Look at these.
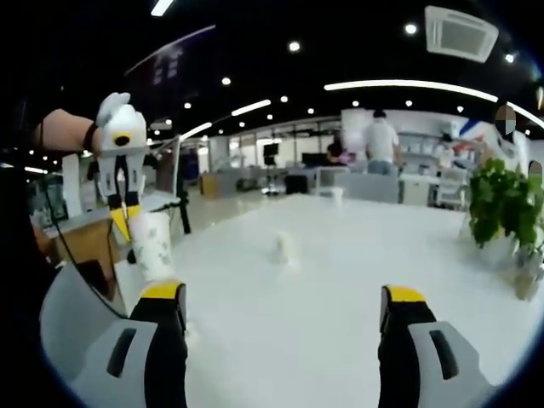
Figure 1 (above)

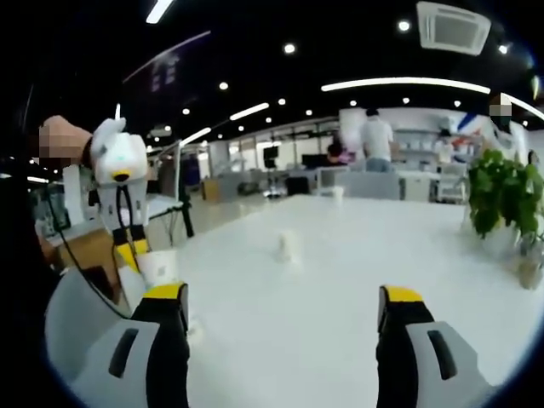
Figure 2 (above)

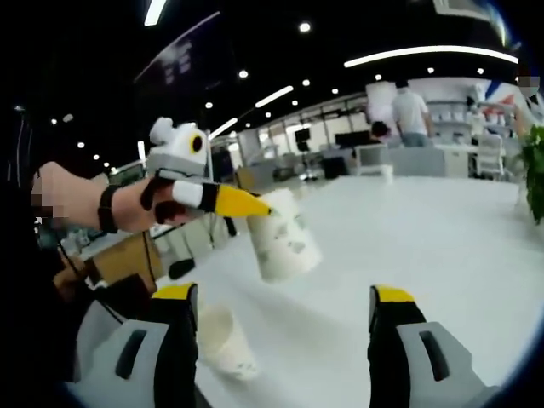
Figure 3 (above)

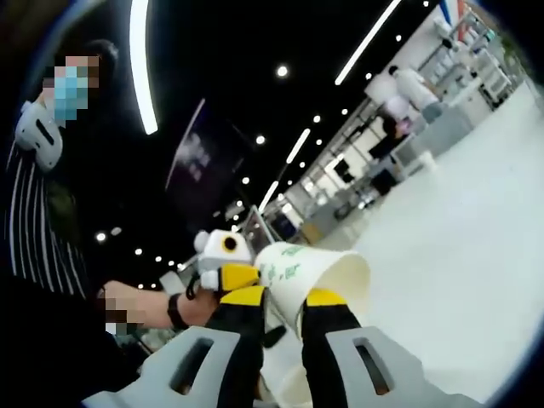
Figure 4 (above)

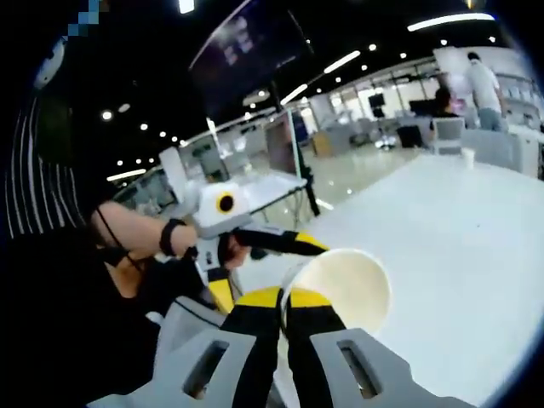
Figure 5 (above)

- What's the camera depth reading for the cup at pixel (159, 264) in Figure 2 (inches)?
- 8 inches.
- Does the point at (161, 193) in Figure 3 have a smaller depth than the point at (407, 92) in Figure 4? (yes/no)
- Yes.
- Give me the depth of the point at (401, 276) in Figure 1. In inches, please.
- 12 inches.
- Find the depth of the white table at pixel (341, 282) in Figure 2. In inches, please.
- 13 inches.
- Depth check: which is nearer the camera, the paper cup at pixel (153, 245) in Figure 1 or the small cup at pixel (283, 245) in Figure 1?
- The paper cup.
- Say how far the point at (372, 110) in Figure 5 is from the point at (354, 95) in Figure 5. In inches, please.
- 34 inches.
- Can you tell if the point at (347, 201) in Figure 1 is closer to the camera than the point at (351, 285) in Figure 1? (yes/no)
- No.
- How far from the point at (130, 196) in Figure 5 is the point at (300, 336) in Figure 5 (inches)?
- 257 inches.
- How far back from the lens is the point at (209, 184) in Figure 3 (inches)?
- 6 inches.
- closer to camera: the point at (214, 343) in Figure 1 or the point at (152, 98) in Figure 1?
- The point at (214, 343) in Figure 1.
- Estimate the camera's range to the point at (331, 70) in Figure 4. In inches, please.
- 113 inches.
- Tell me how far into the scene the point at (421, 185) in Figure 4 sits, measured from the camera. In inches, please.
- 25 inches.
